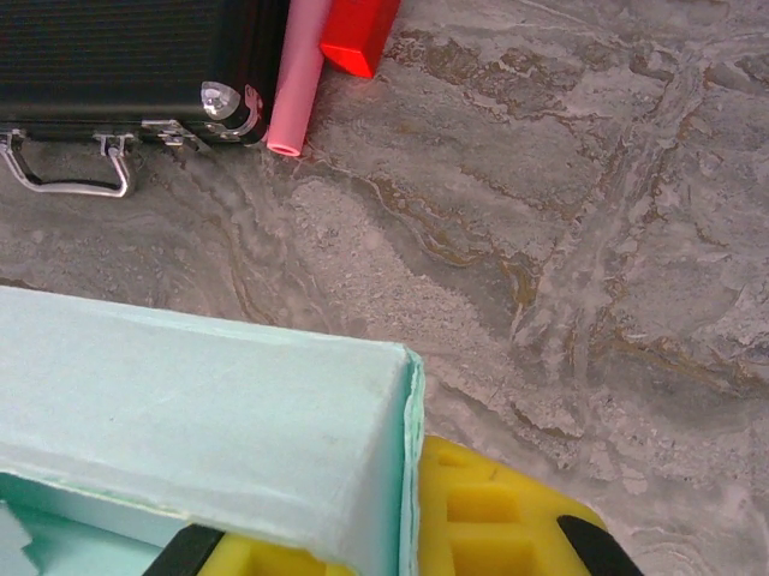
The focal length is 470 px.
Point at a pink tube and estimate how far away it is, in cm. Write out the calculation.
Position in the image: (303, 57)
Edge pixels: (279, 72), (318, 79)
Apparent size = √((318 − 279)² + (79 − 72)²) = 40 px
True size ≈ 2.4 cm
Distance = focal length × true size ÷ apparent size = 470 × 2.4 ÷ 40 = 28.2 cm
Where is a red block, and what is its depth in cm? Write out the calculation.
Position in the image: (358, 24)
Edge pixels: (326, 21), (385, 40)
Apparent size = √((385 − 326)² + (40 − 21)²) = 62 px
True size ≈ 3.8 cm
Distance = focal length × true size ÷ apparent size = 470 × 3.8 ÷ 62 = 28.8 cm
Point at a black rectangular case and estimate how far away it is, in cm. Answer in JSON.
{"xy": [113, 72], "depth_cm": 27.6}
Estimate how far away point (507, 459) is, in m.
0.260
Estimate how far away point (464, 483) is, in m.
0.072
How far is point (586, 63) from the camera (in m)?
0.280
